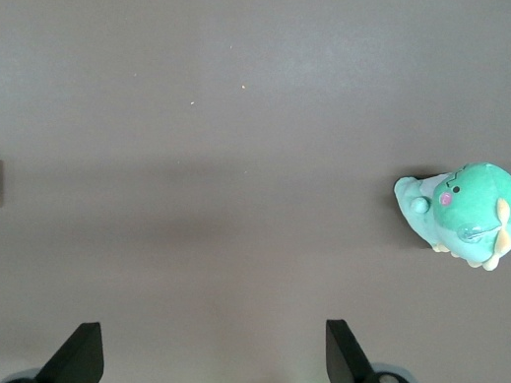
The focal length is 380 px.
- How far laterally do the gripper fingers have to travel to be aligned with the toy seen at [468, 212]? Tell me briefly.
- Best guess: 28.4 centimetres right.
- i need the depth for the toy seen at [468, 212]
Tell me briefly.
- The toy seen at [468, 212] sits about 44.8 centimetres away.
